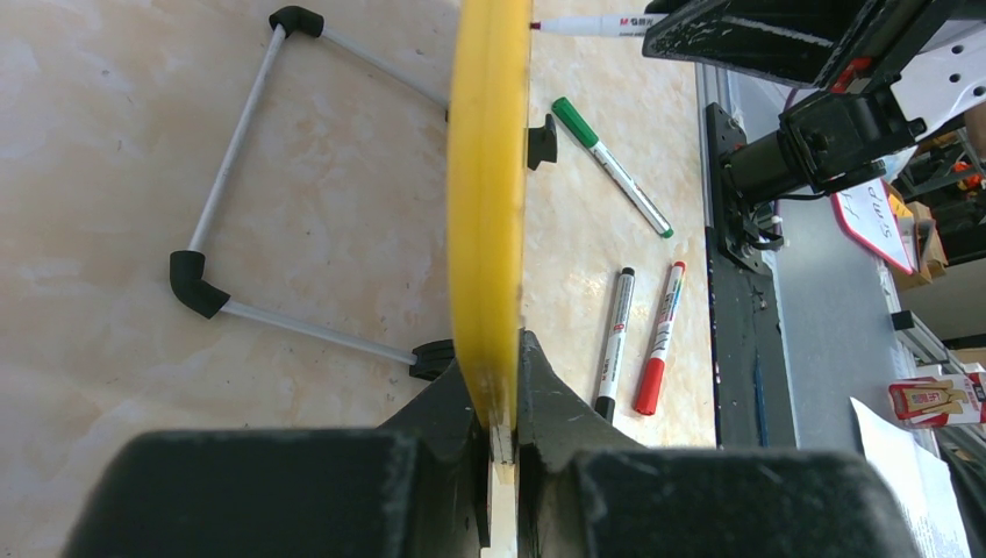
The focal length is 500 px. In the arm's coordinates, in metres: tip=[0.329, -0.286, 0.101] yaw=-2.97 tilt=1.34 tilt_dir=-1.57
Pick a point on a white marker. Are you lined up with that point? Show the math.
White marker: at (631, 23)
Where the gripper would land if lowered vertically: (380, 391)
Offset right in the image: about 0.062 m
Offset up in the image: about 0.164 m
Image right, in the arm's axes = (cos(yaw), sin(yaw)) = (cos(-2.97), sin(-2.97)) = (-0.985, -0.171)
Image up, in the arm's axes = (-sin(yaw), cos(yaw)) = (0.171, -0.985)
Move = offset right * image right + offset up * image up = 0.062 * (-0.985, -0.171) + 0.164 * (0.171, -0.985) = (-0.033, -0.172) m
New position = tip + move = (0.329, -0.286) + (-0.033, -0.172) = (0.296, -0.458) m
Length of the move = sqrt((-0.033)^2 + (-0.172)^2) = 0.175 m
Lined up (within 0.02 m)? 0.175 >= 0.02, so no
